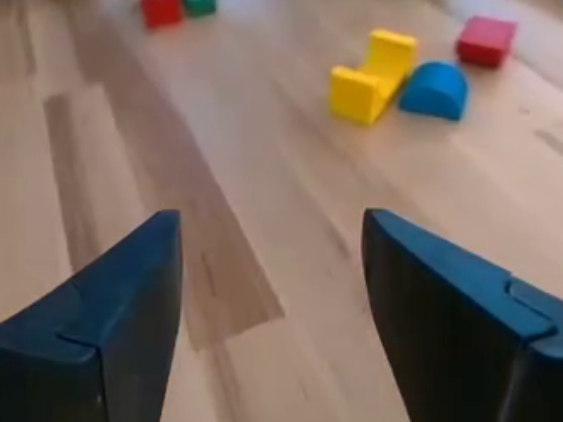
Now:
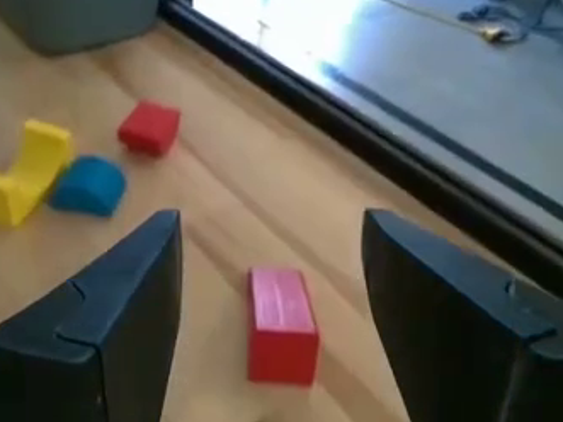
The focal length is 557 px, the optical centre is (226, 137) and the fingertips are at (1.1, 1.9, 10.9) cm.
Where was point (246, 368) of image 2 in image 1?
out of view
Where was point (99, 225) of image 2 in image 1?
[451, 126]
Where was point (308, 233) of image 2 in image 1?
out of view
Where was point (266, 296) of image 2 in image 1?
out of view
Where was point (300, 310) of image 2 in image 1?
out of view
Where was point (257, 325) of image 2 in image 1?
out of view
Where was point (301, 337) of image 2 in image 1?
out of view
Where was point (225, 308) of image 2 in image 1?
out of view
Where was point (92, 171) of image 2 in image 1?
[441, 75]
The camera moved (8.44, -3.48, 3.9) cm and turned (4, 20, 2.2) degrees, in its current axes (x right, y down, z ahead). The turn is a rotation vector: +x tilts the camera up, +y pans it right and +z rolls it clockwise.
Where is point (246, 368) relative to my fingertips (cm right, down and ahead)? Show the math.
Match in image 1: out of view, so can't triangulate
Estimated depth ≈ 25.1 cm
Right of the camera = (x - centre x) · depth / focal length = (246 - 226) · 25.1 / 557 = 0.9 cm
Down from the camera = (y - centre y) · depth / focal length = (368 - 137) · 25.1 / 557 = 10.4 cm
From the fingertips = (right, down, depth) - fingertips = (0.9, 10.4, 25.1) - (1.1, 1.9, 10.9) = (-0.2, 8.5, 14.2) cm
If I closed now, would that point be between the fingertips? no
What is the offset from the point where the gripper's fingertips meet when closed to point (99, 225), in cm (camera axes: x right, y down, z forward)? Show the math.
Match in image 1: (451, 126)
Lens distortion: small
Without the rotation = (451, 126) rotated by (-4, -20, -2.2) degrees = (246, 160)
Shift in x = 246 - 99 = 147 px
Pixels from centre = 246 - 226 = 20 px
Depth = (focal length · move right - pixels from centre · move ahead) / shift = (557 · 8.44 - 20 · 3.9) / 147 = (4701.08 - 78) / 147 = 4623.08 / 147 = 31.4 cm
Right of the camera = (x - centre x) · depth / focal length = (99 - 226) · 31.4 / 557 = -7.2 cm
Down from the camera = (y - centre y) · depth / focal length = (225 - 137) · 31.4 / 557 = 5.0 cm
From the fingertips = (right, down, depth) - fingertips = (-7.2, 5.0, 31.4) - (1.1, 1.9, 10.9) = (-8.3, 3.1, 20.5) cm
If I closed now, would that point be between the fingertips? no
